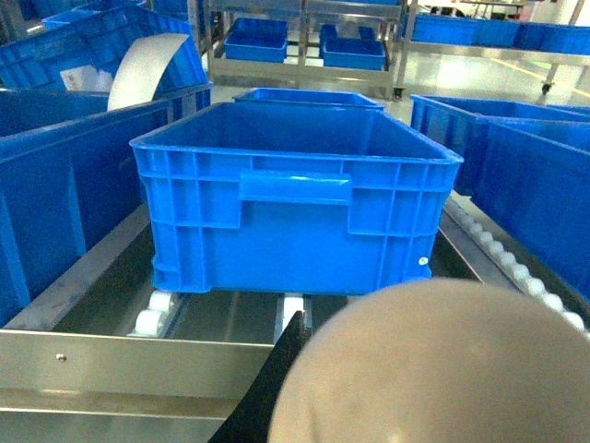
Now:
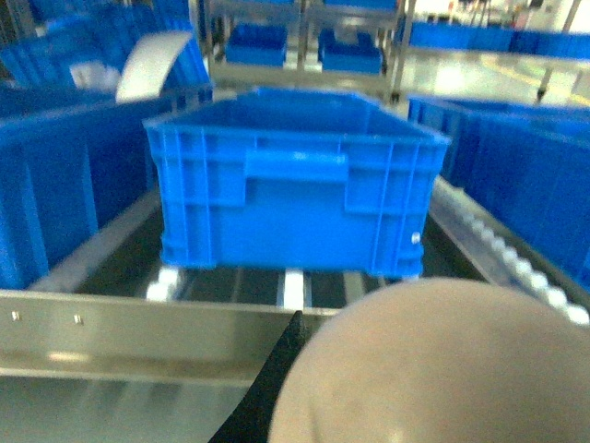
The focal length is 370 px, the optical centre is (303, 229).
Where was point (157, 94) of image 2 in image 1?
[150, 100]
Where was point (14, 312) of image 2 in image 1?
out of view
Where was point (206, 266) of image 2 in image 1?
[201, 289]
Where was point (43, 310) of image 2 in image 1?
[22, 346]
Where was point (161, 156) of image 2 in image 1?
[150, 176]
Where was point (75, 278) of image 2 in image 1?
[58, 309]
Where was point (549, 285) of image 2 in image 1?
[564, 308]
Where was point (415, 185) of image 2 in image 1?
[423, 205]
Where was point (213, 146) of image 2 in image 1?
[205, 165]
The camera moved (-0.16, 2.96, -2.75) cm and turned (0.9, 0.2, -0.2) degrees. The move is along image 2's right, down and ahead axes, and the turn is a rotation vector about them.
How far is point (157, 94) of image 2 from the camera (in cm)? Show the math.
Same point in image 1: (150, 100)
Lens distortion: small
With the camera's turn undone = (150, 100) rotated by (-0.9, -0.2, 0.2) degrees = (150, 106)
Parallax in y = 106 - 94 = 12 px
Pixels from centre = 106 - 229 = -123 px
Depth = (focal length × move down - pixels from centre × move ahead) / parallax = (370 × 2.96 - (-123) × (-2.75)) / 12 = (1095.2 - 338.25) / 12 = 756.95 / 12 = 63.1 cm
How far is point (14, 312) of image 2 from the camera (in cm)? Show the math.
Same point in image 1: out of view, so can't triangulate
Depth by eye ≈ 33.6 cm
